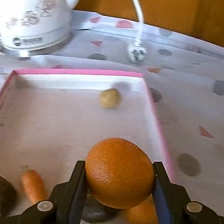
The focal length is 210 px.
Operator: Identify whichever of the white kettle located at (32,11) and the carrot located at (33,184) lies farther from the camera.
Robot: the white kettle
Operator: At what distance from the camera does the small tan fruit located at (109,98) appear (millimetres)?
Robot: 252 millimetres
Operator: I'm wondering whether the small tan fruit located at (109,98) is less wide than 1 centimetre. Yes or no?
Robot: no
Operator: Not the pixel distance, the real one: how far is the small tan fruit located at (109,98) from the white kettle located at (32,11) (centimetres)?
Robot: 20.3 centimetres
